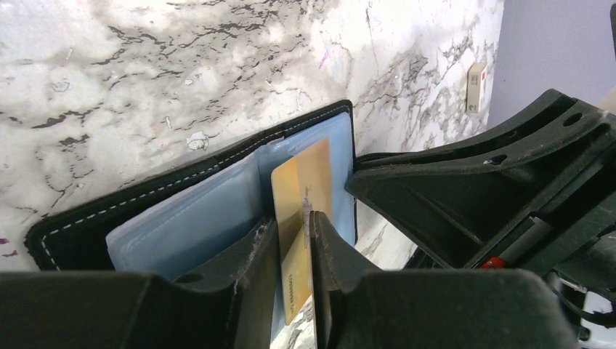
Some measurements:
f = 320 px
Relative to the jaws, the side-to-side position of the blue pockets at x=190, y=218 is 3.7cm to the left.
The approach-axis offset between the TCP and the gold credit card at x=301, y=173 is 1.8cm.
